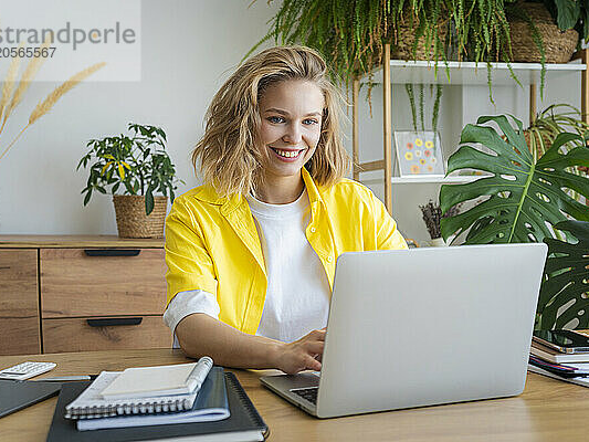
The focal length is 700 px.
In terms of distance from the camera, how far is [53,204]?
10.3 feet

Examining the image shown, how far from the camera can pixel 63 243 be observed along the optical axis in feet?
8.82

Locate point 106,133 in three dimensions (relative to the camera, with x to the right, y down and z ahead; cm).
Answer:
(-84, -39, 316)

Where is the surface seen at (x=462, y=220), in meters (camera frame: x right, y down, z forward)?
(0.49, 0.00, 2.04)

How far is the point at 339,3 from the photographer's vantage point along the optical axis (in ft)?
8.63

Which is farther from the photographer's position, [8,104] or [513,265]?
[8,104]

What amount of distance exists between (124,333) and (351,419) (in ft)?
6.36

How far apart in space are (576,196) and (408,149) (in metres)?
0.70

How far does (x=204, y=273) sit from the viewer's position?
1491 mm

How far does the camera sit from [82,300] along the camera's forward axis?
8.96ft

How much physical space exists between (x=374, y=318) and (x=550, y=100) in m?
2.63

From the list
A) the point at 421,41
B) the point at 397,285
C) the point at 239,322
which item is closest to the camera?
the point at 397,285

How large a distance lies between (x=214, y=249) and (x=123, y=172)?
1.43m

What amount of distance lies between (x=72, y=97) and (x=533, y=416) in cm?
265

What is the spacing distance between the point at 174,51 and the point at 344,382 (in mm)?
2531

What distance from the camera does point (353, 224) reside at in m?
1.69

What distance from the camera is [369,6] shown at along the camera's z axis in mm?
2613

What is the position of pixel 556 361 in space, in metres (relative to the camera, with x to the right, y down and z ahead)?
(0.47, 0.25, 1.25)

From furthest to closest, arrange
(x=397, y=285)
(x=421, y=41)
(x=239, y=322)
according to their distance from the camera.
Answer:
(x=421, y=41) → (x=239, y=322) → (x=397, y=285)

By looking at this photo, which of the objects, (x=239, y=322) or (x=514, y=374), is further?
(x=239, y=322)

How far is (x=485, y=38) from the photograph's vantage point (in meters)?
2.57

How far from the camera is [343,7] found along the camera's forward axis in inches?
104

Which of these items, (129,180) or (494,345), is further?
(129,180)
